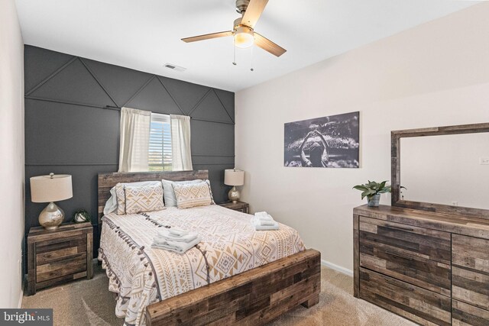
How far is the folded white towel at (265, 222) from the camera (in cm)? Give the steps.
Edge pixels: (252, 223), (277, 223)
Real size ≈ 26.6 cm
Size in the image = 277 - 252 = 25 px
Focal length ≈ 240 px
Distance = focal length · real size / size in the image = 240 · 26.6 / 25 = 255.4 cm
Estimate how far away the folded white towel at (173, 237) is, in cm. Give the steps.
Edge pixels: (154, 237), (198, 237)
Real size ≈ 37.6 cm
Size in the image = 198 - 154 = 44 px
Distance = focal length · real size / size in the image = 240 · 37.6 / 44 = 205.1 cm
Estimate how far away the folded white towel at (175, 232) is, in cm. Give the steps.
Edge pixels: (158, 231), (189, 233)
Real size ≈ 27.5 cm
Size in the image = √((189 - 158)² + (233 - 231)²) = 31 px
Distance = focal length · real size / size in the image = 240 · 27.5 / 31 = 212.9 cm
